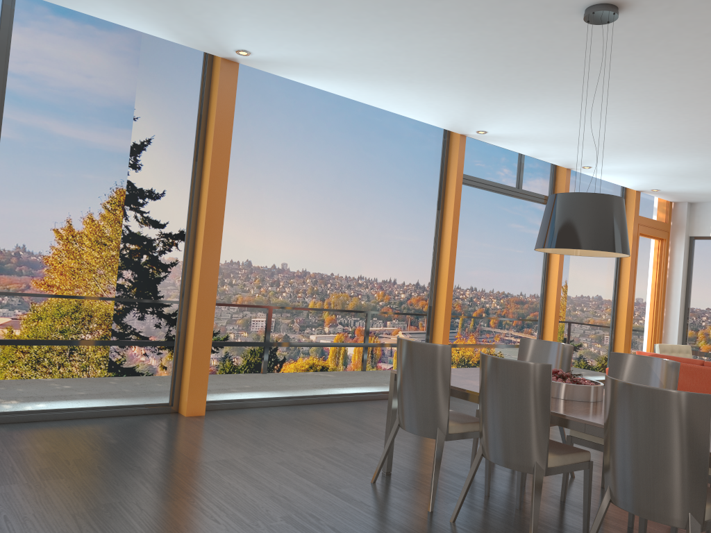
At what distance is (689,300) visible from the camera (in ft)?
34.6

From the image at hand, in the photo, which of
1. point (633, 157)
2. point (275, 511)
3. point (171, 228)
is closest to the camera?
point (275, 511)

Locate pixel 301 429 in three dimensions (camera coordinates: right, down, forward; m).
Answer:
(-0.46, 1.43, 5.24)

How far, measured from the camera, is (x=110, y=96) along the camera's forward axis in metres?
5.03

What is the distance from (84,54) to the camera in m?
4.89

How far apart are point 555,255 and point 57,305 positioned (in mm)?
6460

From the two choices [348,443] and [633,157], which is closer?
[348,443]

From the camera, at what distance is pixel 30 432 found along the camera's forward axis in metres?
4.45

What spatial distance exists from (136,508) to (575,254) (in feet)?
10.1

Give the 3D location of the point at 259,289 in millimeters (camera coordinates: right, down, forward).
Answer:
(-927, 276, 5934)

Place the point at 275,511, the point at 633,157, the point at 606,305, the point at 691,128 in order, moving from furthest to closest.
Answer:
the point at 606,305, the point at 633,157, the point at 691,128, the point at 275,511

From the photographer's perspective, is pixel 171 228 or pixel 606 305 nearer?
pixel 171 228

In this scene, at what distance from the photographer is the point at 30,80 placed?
466 centimetres

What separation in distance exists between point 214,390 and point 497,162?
4.66 meters

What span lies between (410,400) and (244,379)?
2.48 m

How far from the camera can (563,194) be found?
3.73 metres

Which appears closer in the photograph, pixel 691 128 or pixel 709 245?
pixel 691 128

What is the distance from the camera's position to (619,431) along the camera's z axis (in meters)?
2.76

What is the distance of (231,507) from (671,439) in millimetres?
2241

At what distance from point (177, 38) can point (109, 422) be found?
3153 millimetres

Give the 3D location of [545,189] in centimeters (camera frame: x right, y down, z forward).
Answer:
(269, -101, 871)

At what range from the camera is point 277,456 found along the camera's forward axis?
440 centimetres

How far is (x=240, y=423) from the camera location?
5241mm
